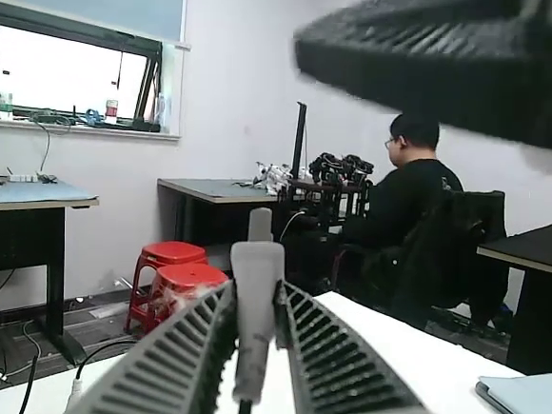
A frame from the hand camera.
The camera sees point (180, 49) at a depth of 239 cm.
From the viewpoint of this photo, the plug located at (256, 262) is 13 cm away.
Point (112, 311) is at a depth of 225 cm.
